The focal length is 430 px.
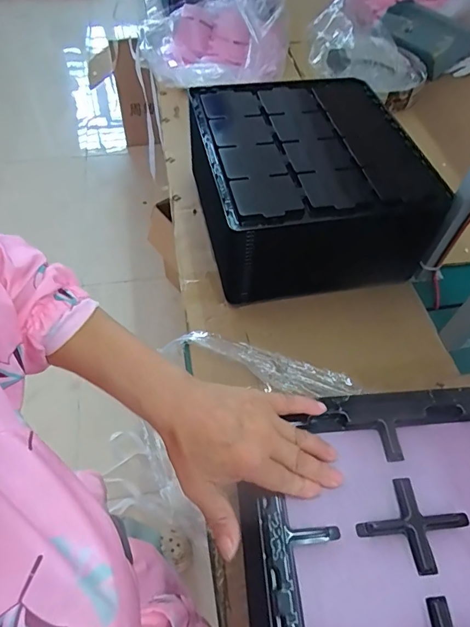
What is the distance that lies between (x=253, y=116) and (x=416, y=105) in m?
0.68

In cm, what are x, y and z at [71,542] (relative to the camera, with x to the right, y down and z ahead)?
(-7.8, 10.9, 20.3)

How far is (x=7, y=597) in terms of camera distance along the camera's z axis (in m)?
0.17

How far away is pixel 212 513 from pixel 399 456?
16.4 centimetres

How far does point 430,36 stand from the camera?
118.1 cm

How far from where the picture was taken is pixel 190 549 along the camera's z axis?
1119mm

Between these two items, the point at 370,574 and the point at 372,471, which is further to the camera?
the point at 372,471

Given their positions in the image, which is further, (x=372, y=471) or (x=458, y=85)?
(x=458, y=85)

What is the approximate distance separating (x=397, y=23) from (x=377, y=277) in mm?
920

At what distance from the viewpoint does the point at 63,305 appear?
1.023 ft

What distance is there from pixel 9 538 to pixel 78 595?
0.04 m

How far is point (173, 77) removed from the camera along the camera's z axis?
3.492 ft

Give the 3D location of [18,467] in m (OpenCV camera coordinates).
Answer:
(-0.104, 0.074, 0.206)

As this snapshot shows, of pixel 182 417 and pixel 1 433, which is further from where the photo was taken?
pixel 182 417

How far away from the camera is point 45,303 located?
0.999 ft

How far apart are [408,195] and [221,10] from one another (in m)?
1.02

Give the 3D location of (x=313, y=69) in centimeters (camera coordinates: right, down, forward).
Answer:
(18.8, -58.7, 103.0)

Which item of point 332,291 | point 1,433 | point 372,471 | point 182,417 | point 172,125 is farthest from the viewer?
point 172,125

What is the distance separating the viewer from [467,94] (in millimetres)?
1224

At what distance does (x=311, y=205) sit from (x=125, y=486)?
3.337 ft

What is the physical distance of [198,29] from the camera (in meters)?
1.24

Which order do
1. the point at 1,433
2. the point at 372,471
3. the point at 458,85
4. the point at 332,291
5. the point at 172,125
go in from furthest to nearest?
the point at 458,85 → the point at 172,125 → the point at 332,291 → the point at 372,471 → the point at 1,433

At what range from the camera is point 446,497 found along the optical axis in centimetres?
34.7
